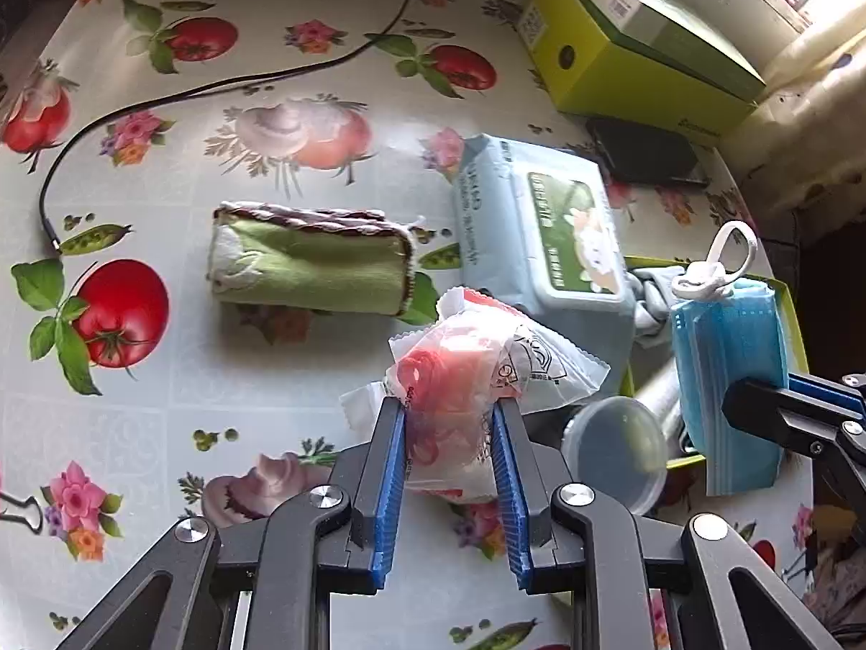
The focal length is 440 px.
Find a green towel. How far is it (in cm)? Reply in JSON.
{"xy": [277, 255], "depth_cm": 22.4}
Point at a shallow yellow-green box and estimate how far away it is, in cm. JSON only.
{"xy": [589, 73], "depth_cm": 35.4}
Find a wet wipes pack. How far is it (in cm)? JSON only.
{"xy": [533, 213], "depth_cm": 24.7}
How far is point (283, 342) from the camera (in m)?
0.239
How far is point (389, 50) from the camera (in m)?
0.359
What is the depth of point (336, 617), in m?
0.190
